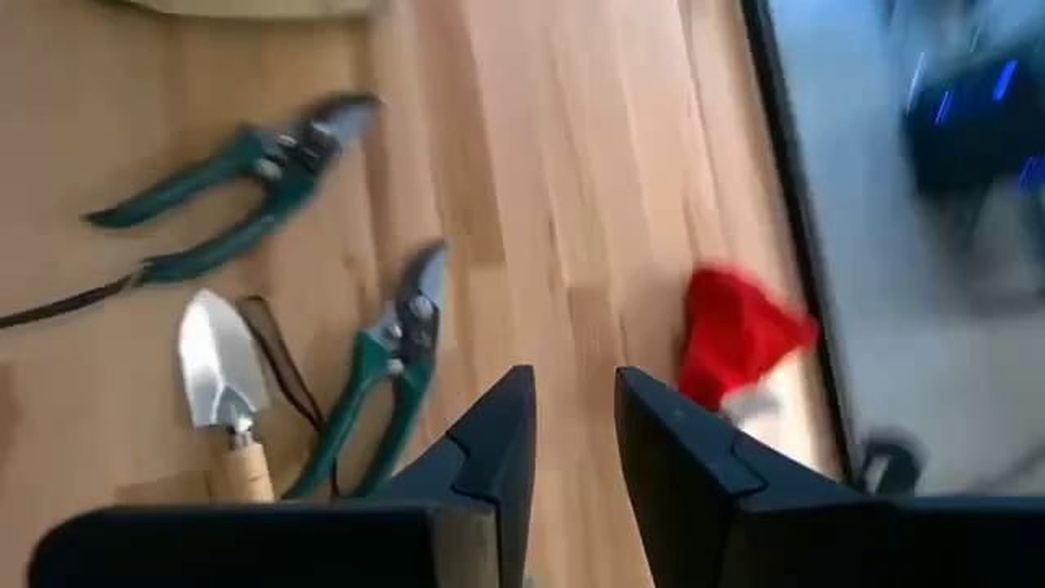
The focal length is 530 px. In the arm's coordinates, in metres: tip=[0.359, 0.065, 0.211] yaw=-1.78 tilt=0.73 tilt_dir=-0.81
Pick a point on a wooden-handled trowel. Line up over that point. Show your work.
Wooden-handled trowel: pixel (229, 400)
Spot straight below the gripper: (380, 401)
Error right in the picture: about -0.076 m
Error up in the picture: about -0.001 m
Picture right, in the arm's axes = (cos(yaw), sin(yaw)) = (cos(-1.78), sin(-1.78)) = (-0.208, -0.978)
Picture up, in the arm's axes = (-sin(yaw), cos(yaw)) = (0.978, -0.208)
Move = error right * picture right + error up * picture up = -0.076 * (-0.208, -0.978) + (-0.001) * (0.978, -0.208) = (0.015, 0.075) m
Target = tip + move = (0.359, 0.065) + (0.015, 0.075) = (0.374, 0.140) m
Length of the move = sqrt(0.015^2 + 0.075^2) = 0.076 m
Lined up to begin with (within 0.02 m)? 0.076 >= 0.02, so no
